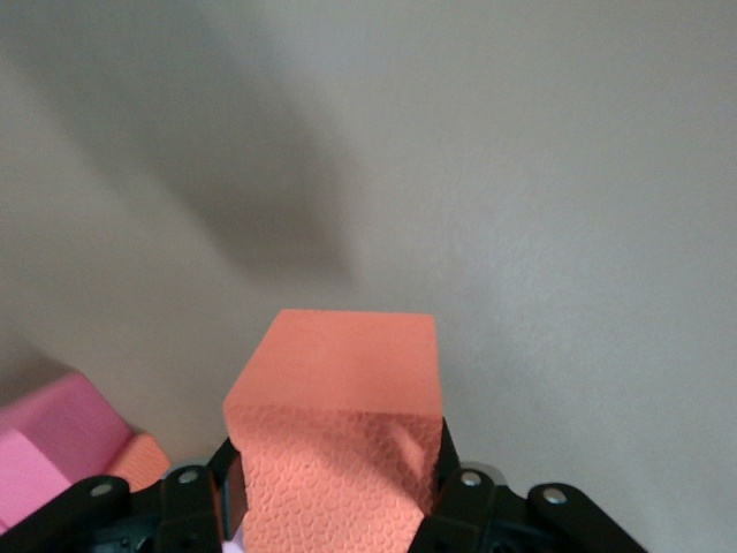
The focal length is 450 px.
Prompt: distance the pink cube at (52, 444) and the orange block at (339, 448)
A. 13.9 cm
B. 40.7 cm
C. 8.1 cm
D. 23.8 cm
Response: D

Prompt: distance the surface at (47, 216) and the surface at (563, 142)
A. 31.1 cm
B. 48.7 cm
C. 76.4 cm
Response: A

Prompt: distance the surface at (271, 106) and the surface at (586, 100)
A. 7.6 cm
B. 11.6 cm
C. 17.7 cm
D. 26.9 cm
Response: C

